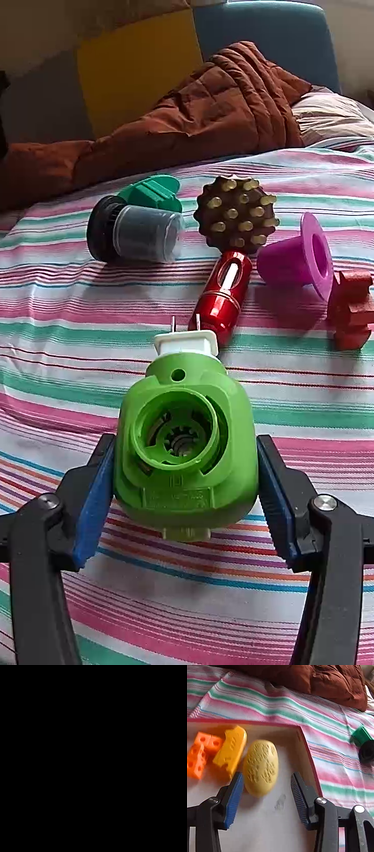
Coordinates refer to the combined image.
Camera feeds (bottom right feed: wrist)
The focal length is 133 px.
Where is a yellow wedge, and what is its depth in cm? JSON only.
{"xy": [231, 753], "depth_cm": 15.7}
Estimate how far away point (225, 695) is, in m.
0.260
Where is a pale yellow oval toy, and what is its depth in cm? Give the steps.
Location: (261, 768)
Endpoints: (242, 768), (278, 768)
Size in pixels = 278 - 242 = 36 px
Actual size ~ 4.4 cm
Distance from the camera = focal length * actual size / size in pixels = 133 * 4.4 / 36 = 16.3 cm
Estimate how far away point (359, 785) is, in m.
0.207
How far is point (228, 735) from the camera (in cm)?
16.9
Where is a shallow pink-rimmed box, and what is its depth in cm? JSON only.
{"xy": [237, 721], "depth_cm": 18.7}
